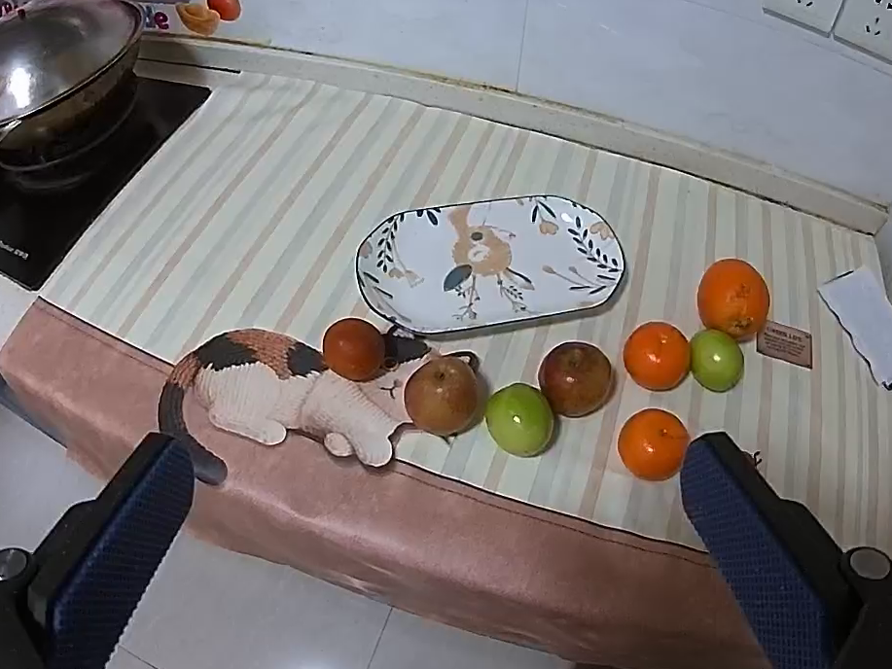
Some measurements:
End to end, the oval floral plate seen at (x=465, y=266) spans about 28cm.
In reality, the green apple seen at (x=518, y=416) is 5cm wide.
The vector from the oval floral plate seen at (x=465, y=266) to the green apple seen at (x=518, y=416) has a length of 19cm.
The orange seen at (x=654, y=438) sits 46cm from the camera.
